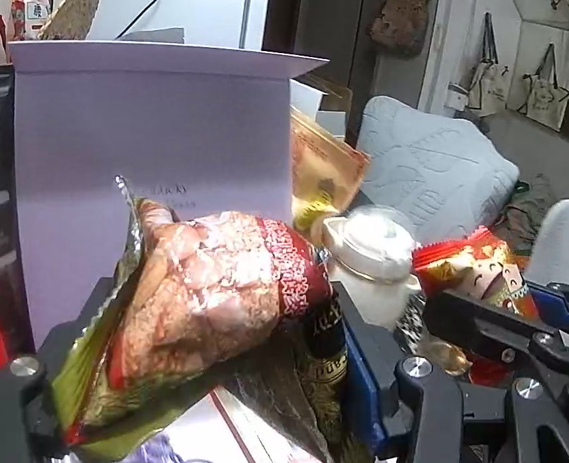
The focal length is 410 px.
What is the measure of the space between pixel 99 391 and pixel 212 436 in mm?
283

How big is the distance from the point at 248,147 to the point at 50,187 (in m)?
0.157

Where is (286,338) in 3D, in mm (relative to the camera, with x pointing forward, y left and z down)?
(87, -1, 23)

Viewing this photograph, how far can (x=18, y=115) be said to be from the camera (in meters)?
0.226

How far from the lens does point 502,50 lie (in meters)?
1.863

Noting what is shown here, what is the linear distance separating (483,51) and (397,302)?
1.990 metres

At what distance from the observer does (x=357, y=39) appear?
288.5 cm

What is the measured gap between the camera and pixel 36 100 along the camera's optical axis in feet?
0.757

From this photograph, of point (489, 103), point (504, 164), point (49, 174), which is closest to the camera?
point (49, 174)

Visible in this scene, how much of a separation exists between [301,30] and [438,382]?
3.973 meters

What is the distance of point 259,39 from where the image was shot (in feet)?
2.950

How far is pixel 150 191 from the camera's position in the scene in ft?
0.940

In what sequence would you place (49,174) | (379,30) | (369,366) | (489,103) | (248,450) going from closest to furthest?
(369,366) < (49,174) < (248,450) < (489,103) < (379,30)

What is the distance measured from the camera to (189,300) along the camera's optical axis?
7.6cm

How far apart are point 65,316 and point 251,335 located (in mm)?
249

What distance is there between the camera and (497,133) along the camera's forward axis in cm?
213.3

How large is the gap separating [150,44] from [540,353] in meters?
0.252

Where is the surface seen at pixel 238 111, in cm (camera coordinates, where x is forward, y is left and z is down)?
(31.2, 3.5, -9.5)

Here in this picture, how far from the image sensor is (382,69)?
233.6cm

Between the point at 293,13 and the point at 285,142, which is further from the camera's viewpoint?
the point at 293,13

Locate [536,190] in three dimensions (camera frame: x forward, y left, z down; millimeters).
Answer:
(1908, -1386, -171)

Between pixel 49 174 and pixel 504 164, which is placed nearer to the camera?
pixel 49 174
